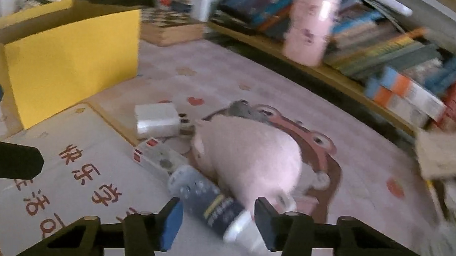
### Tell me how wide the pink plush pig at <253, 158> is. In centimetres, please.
Around 7.0 centimetres

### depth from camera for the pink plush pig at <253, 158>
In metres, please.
Around 0.207 metres

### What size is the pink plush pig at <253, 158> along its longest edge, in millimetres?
Around 104 millimetres

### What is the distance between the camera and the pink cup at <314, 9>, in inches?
Around 16.4 inches

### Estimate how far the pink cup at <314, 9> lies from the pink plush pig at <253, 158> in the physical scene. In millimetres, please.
Around 383 millimetres

